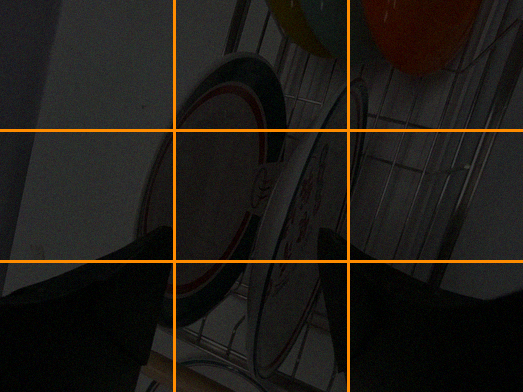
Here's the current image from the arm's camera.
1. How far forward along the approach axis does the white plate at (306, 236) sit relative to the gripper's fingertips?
Something like 5.9 cm.
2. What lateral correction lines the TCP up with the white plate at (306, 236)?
About 4.6 cm to the right, I think.
